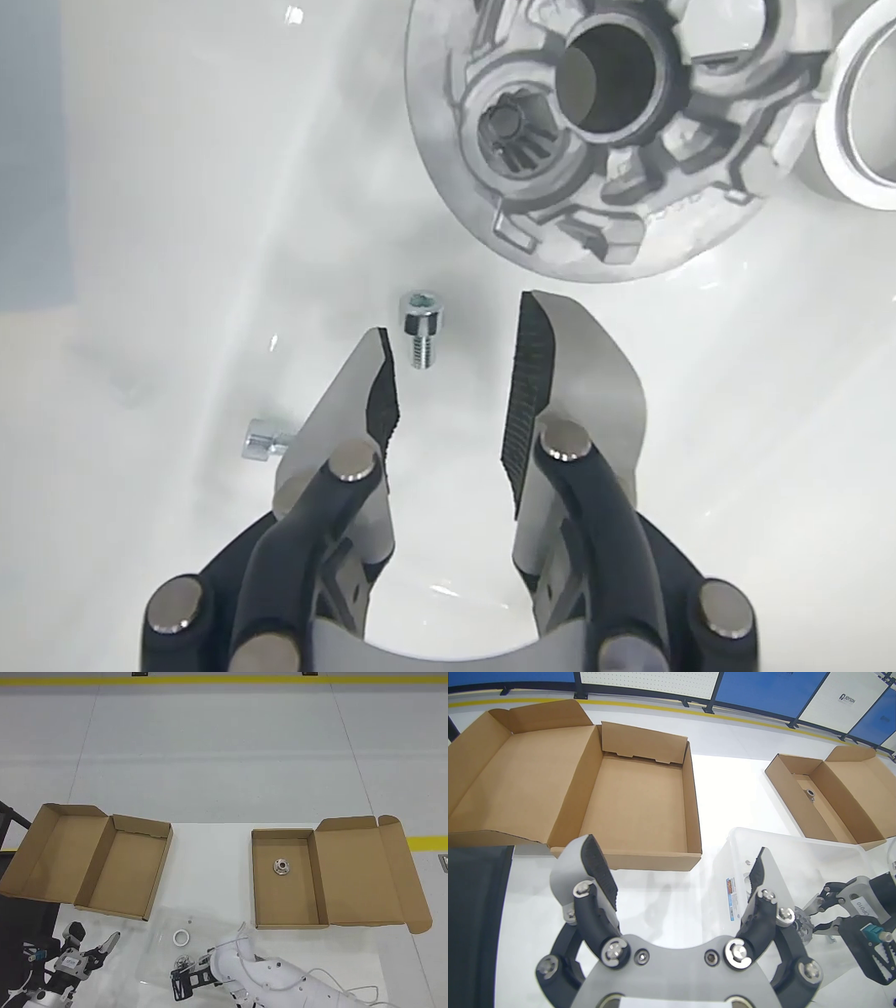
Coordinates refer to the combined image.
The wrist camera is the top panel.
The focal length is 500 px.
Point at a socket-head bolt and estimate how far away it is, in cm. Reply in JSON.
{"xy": [419, 329], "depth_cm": 14.1}
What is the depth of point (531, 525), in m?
0.083
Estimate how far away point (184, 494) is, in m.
0.167
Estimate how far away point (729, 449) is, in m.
0.163
